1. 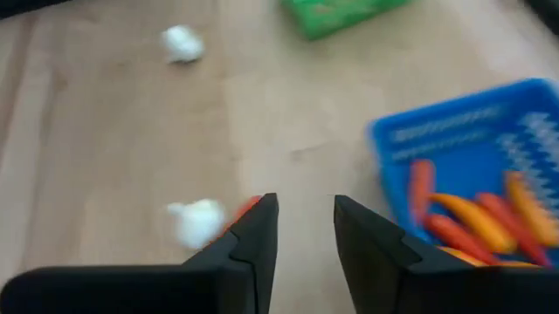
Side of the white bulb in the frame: left.
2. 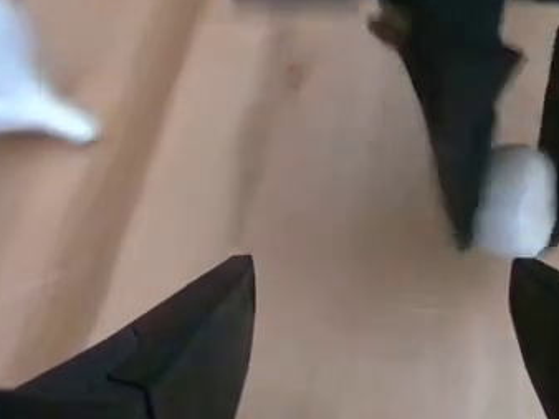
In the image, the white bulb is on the right.
